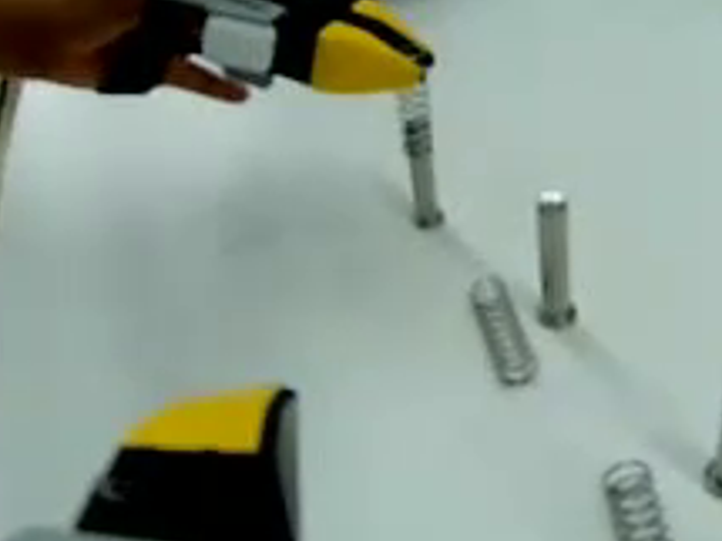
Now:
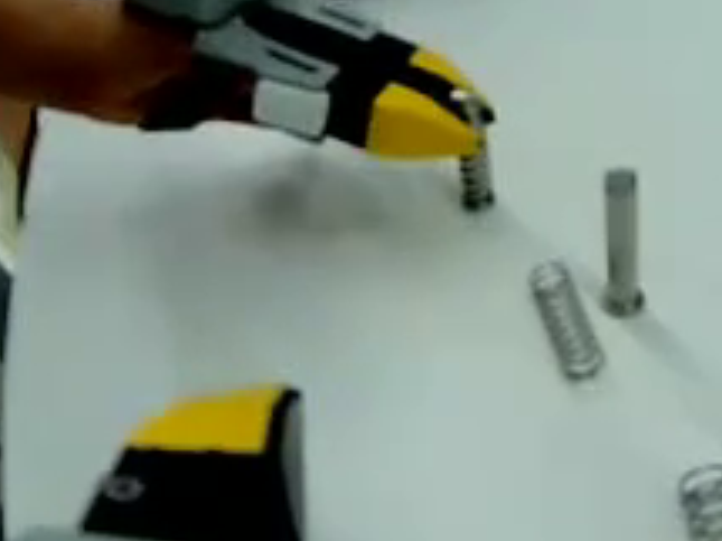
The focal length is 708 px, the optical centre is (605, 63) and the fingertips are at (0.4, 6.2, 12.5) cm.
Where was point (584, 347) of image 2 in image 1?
[519, 356]
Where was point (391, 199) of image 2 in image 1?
[344, 216]
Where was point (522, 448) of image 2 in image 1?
[462, 451]
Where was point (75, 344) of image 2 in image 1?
[49, 351]
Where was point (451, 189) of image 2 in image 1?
[402, 207]
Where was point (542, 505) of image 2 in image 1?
[479, 498]
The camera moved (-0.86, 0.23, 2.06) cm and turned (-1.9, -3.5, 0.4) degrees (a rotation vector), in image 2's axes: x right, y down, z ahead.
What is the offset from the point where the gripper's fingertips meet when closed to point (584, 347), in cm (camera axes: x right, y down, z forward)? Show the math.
Same point in image 1: (519, 356)
Lens distortion: too large to triangulate
Depth ≈ 22.9 cm
Right of the camera ≈ -0.7 cm
Down from the camera ≈ 9.7 cm
From the fingertips = (right, down, depth) - fingertips = (-0.7, 9.7, 22.9) - (0.4, 6.2, 12.5) = (-1.1, 3.5, 10.4) cm
Would the fingertips close on that exact spot? no
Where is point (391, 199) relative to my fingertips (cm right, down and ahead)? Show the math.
Same point in image 1: (344, 216)
Lens distortion: too large to triangulate
Depth ≈ 33.0 cm
Right of the camera ≈ -10.5 cm
Down from the camera ≈ 6.6 cm
From the fingertips = (right, down, depth) - fingertips = (-10.5, 6.6, 33.0) - (0.4, 6.2, 12.5) = (-10.9, 0.4, 20.5) cm
Would the fingertips close on that exact spot? no
